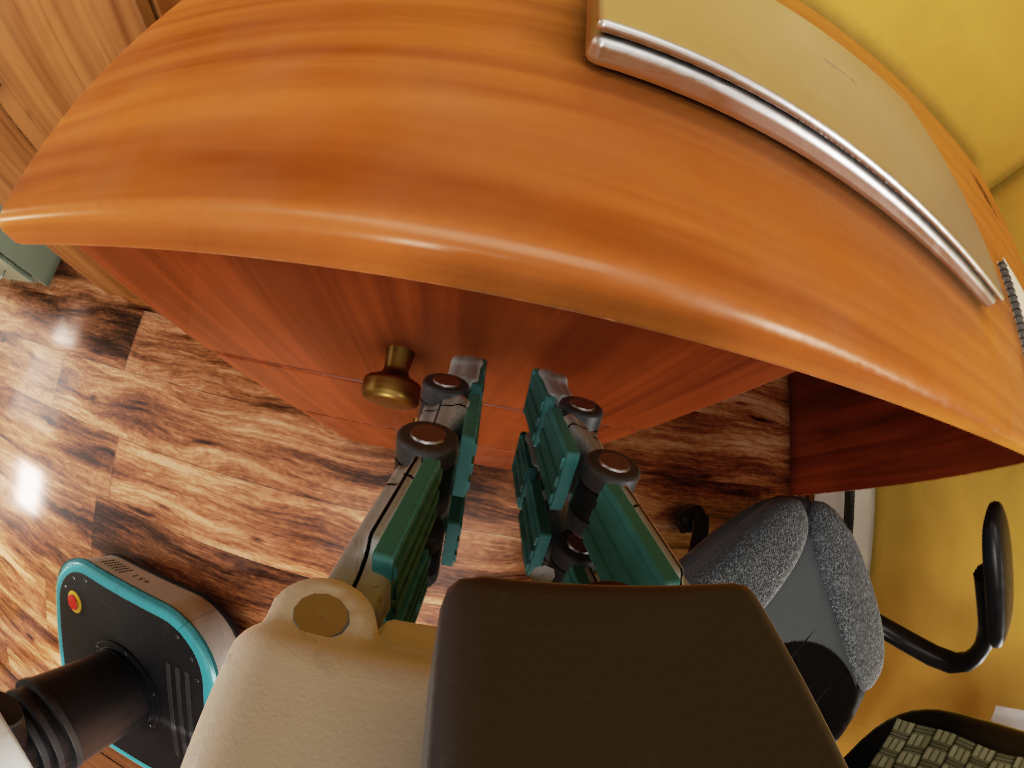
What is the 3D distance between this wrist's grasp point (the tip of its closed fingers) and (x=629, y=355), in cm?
6.0

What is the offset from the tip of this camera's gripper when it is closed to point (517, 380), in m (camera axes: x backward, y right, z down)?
(-0.060, 0.007, -0.023)

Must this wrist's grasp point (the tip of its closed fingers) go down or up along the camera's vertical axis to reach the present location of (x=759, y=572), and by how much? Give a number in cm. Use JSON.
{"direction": "down", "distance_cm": 18.4}

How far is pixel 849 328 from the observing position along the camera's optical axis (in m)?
0.11

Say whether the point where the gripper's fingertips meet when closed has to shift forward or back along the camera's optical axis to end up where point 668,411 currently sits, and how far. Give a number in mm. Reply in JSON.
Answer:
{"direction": "forward", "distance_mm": 76}

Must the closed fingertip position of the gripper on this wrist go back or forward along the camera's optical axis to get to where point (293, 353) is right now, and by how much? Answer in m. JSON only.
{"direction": "forward", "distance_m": 0.072}

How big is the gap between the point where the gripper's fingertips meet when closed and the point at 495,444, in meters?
0.30

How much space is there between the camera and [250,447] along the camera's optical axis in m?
0.75

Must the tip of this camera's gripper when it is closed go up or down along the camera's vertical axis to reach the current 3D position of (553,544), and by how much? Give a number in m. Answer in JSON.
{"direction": "down", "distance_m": 0.025}

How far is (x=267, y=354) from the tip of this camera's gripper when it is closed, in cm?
17.7

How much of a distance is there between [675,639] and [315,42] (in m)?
0.19

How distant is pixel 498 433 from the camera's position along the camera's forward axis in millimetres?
374

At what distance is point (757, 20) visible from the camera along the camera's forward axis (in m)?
0.14

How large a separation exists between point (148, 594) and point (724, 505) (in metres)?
1.25

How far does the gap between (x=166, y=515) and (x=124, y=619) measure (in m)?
0.28

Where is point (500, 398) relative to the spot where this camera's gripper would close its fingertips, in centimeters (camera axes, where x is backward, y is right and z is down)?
(-10.1, -0.3, -1.2)

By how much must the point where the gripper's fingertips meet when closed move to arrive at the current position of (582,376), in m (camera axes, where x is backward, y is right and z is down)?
(-0.040, 0.036, -0.024)

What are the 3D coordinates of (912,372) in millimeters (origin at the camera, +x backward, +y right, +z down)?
(-111, 161, -5)

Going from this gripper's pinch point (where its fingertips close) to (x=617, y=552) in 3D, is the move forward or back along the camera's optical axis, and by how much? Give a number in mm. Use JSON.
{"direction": "back", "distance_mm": 67}

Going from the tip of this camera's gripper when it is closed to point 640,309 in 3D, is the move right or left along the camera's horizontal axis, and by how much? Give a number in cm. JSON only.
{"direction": "right", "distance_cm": 3.7}
